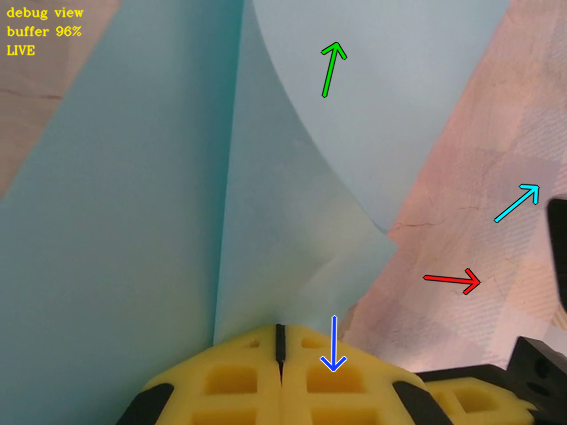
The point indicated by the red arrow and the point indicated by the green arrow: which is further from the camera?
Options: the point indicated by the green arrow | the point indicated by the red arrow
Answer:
the point indicated by the red arrow
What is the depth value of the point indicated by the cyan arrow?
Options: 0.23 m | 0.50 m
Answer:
0.23 m
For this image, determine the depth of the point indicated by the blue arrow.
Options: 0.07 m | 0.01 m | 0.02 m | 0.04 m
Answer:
0.07 m
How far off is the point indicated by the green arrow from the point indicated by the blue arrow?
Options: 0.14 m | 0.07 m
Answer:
0.07 m
